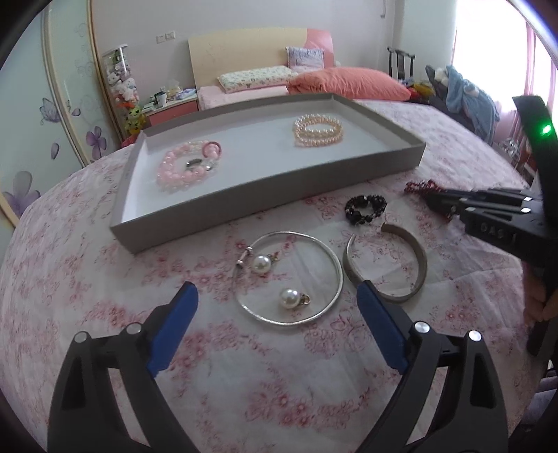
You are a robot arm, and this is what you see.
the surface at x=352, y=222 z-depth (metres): 0.16
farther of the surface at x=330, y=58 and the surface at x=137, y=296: surface at x=330, y=58
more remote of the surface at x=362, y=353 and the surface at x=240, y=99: surface at x=240, y=99
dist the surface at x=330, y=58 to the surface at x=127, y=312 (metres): 2.63
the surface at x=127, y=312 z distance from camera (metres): 0.12
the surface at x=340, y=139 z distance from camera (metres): 0.26
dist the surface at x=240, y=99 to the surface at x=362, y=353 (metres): 1.55
